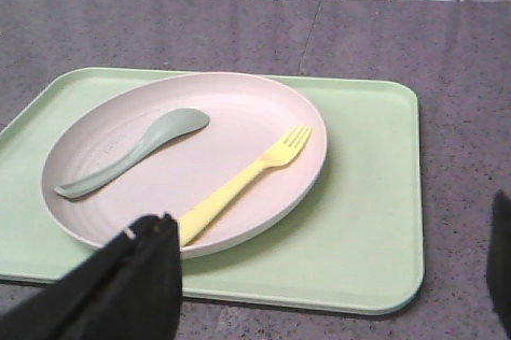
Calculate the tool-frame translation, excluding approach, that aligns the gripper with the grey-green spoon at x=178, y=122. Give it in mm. 131 mm left, then 110 mm down
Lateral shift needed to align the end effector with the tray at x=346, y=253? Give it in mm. 14 mm right
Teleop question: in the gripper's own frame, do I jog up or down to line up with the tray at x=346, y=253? down
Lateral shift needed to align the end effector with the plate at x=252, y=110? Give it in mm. 70 mm left
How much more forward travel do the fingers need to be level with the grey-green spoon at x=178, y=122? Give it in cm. 33.8 cm
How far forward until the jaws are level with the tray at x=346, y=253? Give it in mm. 211 mm
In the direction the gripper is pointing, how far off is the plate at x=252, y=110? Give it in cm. 37.2 cm
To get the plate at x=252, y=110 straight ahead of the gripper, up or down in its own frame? down
